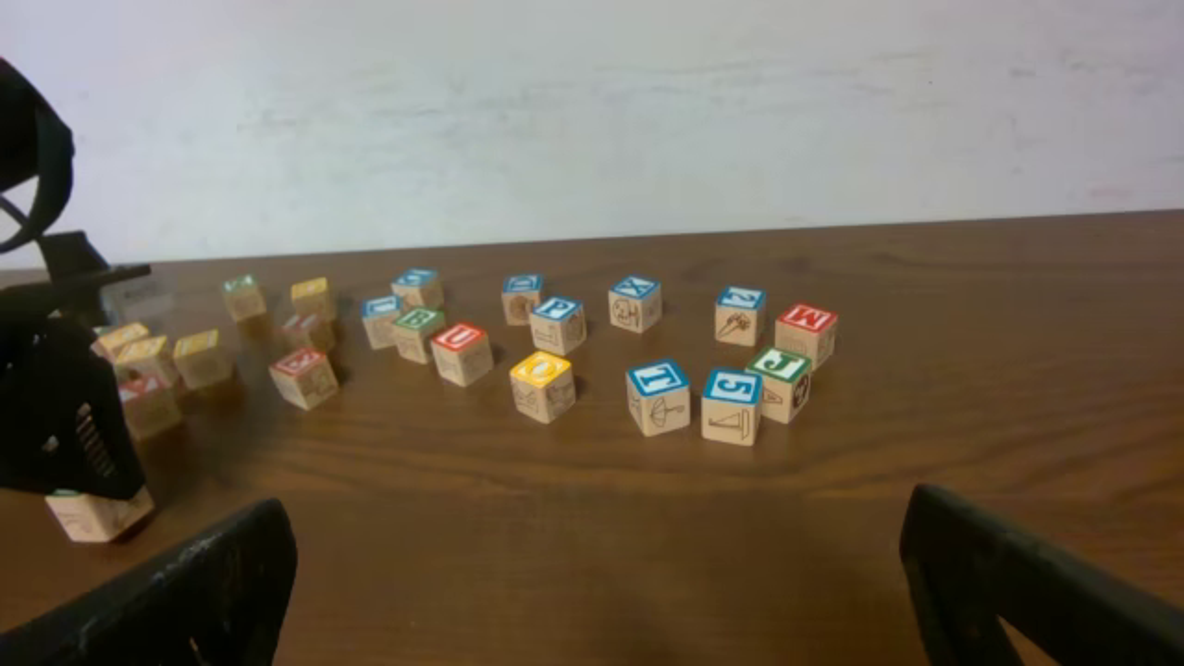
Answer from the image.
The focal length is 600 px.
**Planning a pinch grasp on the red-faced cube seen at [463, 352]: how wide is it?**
3.8 centimeters

